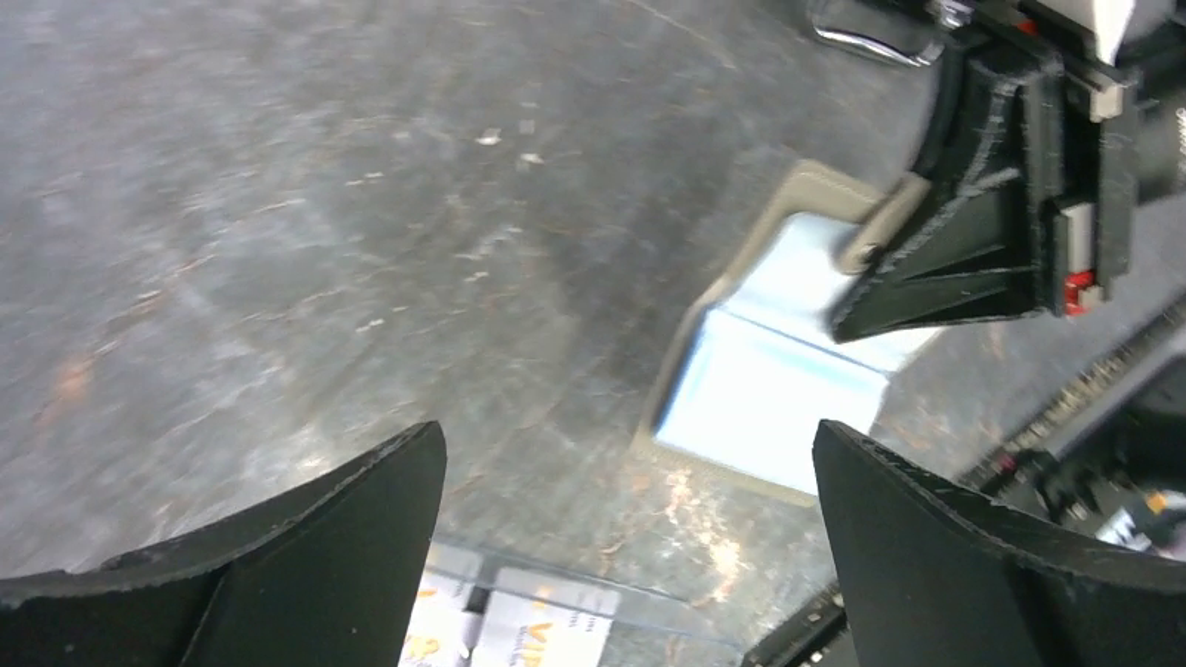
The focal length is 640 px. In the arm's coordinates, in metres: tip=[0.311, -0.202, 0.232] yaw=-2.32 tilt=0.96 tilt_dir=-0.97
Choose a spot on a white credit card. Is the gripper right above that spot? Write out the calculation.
White credit card: pixel (541, 639)
Going straight down, the gripper lands at: (516, 407)
Offset right in the picture ≈ 0.013 m
Offset up in the picture ≈ -0.127 m
Picture right, in the arm's axes = (cos(yaw), sin(yaw)) = (cos(-2.32), sin(-2.32)) = (-0.681, -0.732)
Picture up, in the arm's axes = (-sin(yaw), cos(yaw)) = (0.732, -0.681)
Move = offset right × picture right + offset up × picture up = 0.013 × (-0.681, -0.732) + (-0.127) × (0.732, -0.681) = (-0.102, 0.077) m
Goal = tip + move = (0.311, -0.202) + (-0.102, 0.077) = (0.209, -0.125) m
Distance to move = √((-0.102)² + 0.077²) = 0.128 m
Lined up (within 0.02 m)? 0.128 ≥ 0.02, so no
